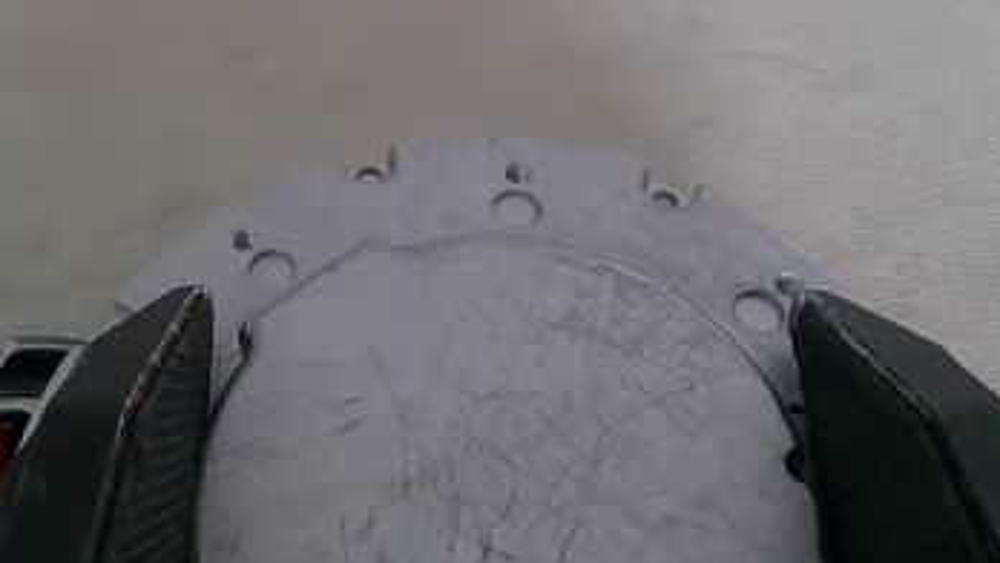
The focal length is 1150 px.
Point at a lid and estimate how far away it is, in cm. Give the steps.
Pixel: (495, 466)
Opposite edges: (196, 548), (799, 460)
Span in the image = √((799 - 196)² + (548 - 460)²) = 609 px
Actual span ≈ 5.1 cm
Depth = focal length · actual span / span in the image = 1150 · 5.1 / 609 = 9.6 cm
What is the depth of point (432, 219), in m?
0.11
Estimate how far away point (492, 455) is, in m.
0.10
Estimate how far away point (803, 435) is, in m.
0.10
